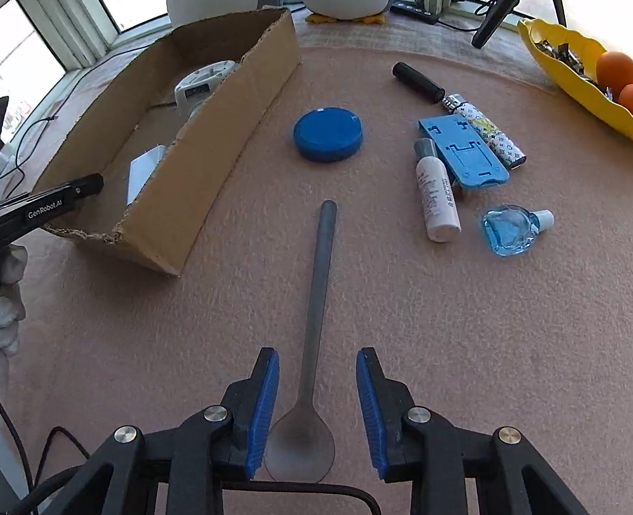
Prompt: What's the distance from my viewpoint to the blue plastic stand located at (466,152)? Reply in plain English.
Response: Maybe 18.0 cm.

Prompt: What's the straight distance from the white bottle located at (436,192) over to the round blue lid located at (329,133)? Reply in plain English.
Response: I'd say 8.7 cm.

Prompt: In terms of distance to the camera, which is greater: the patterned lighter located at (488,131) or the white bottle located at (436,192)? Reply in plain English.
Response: The patterned lighter.

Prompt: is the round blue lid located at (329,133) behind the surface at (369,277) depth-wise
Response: Yes.

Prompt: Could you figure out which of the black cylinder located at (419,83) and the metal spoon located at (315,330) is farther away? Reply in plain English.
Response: Looks like the black cylinder.

